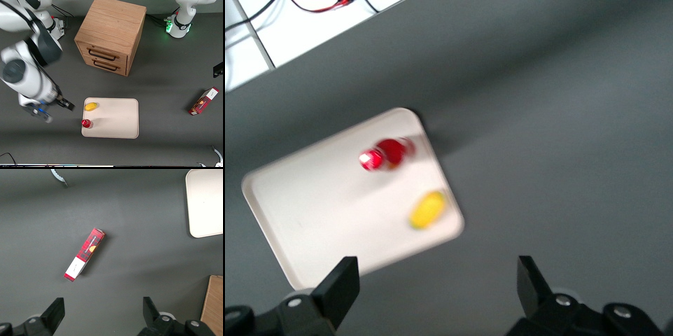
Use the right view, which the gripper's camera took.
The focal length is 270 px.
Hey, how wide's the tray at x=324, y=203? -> About 376 mm, judging by the image.
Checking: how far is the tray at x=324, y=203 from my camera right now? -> 522 mm or so.
